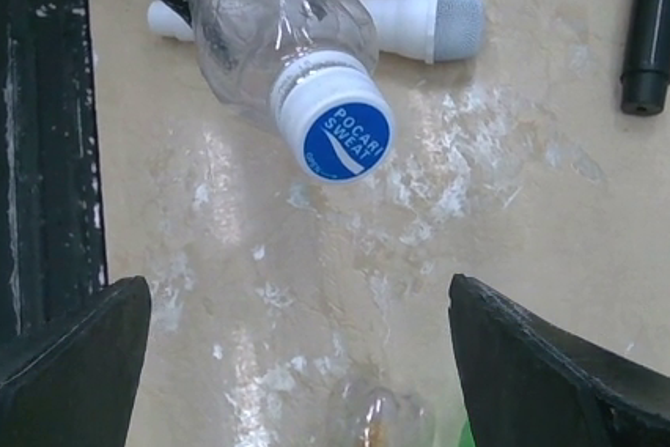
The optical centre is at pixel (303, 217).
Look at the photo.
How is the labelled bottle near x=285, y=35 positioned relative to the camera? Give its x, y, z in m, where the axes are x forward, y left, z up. [0.182, 0.005, 0.054]
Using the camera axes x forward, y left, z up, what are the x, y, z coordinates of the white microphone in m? [0.389, -0.082, 0.120]
